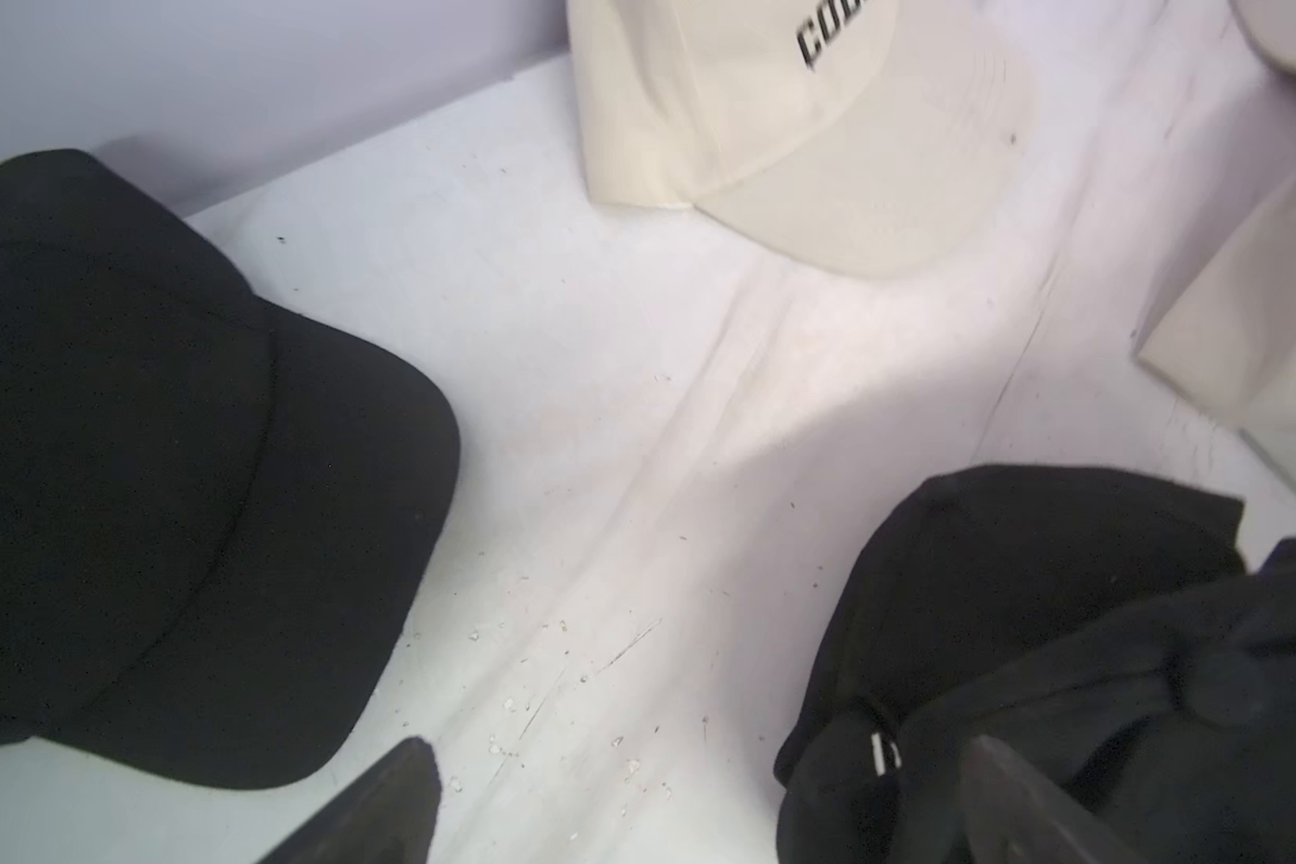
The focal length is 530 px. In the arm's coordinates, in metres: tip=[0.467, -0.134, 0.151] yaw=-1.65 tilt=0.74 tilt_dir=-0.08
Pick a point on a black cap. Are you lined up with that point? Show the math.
Black cap: pixel (209, 462)
Spot straight below the gripper: (706, 688)
Offset right in the image ~ -0.188 m
Offset up in the image ~ 0.078 m
Image right, in the arm's axes = (cos(yaw), sin(yaw)) = (cos(-1.65), sin(-1.65)) = (-0.079, -0.997)
Image up, in the arm's axes = (-sin(yaw), cos(yaw)) = (0.997, -0.079)
Move = offset right * image right + offset up * image up = -0.188 * (-0.079, -0.997) + 0.078 * (0.997, -0.079) = (0.093, 0.181) m
Goal = tip + move = (0.467, -0.134) + (0.093, 0.181) = (0.560, 0.047) m
Length of the move = sqrt(0.093**2 + 0.181**2) = 0.203 m
Lined up (within 0.02 m)? 0.203 >= 0.02, so no
